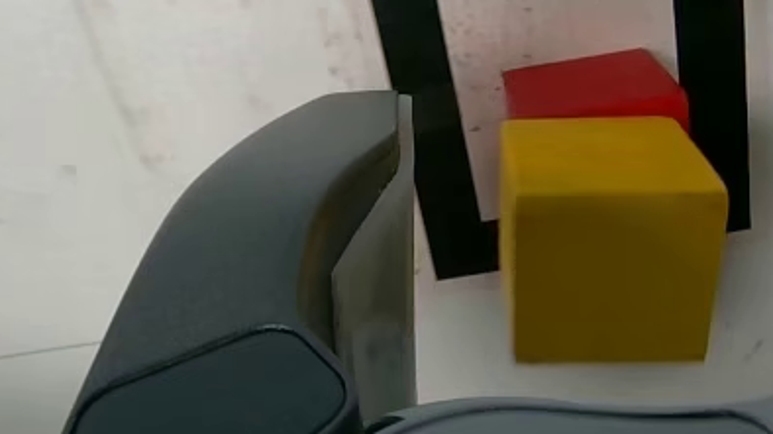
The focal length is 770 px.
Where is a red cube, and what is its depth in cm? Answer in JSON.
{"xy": [628, 83], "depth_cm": 18.6}
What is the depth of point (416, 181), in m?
0.235
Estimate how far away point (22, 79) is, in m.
0.227
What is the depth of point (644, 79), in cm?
18.8
